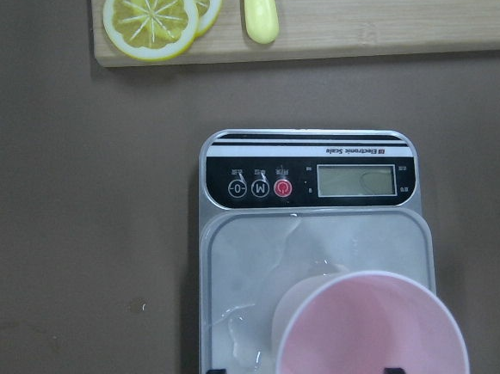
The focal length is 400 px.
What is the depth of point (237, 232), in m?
0.232
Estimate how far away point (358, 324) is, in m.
0.224
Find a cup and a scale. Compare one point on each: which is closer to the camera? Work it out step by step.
Cup: pixel (333, 337), depth ≈ 23.0 cm
Scale: pixel (299, 205), depth ≈ 25.5 cm
Comparison: 23.0 < 25.5
Closer to the camera: cup
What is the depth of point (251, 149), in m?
0.256
